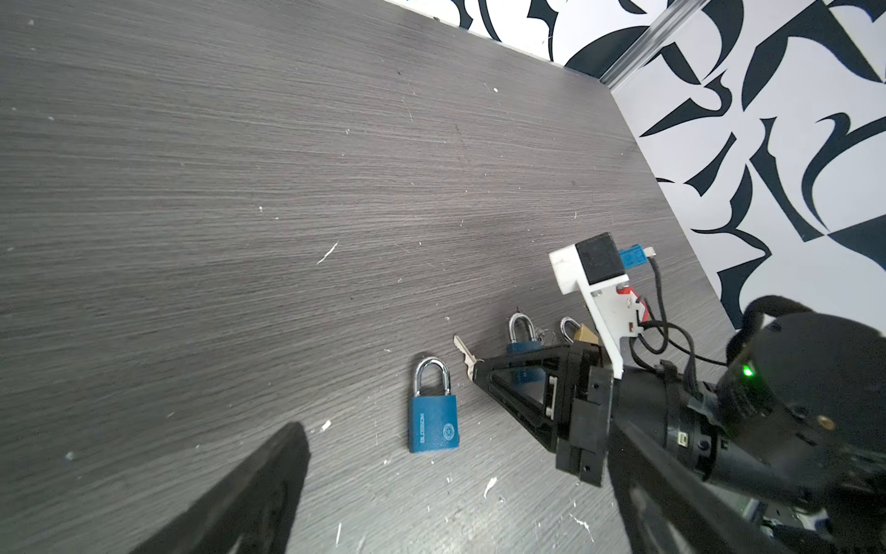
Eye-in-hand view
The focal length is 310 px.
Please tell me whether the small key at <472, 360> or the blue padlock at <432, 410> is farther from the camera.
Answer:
small key
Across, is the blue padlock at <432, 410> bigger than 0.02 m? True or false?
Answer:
True.
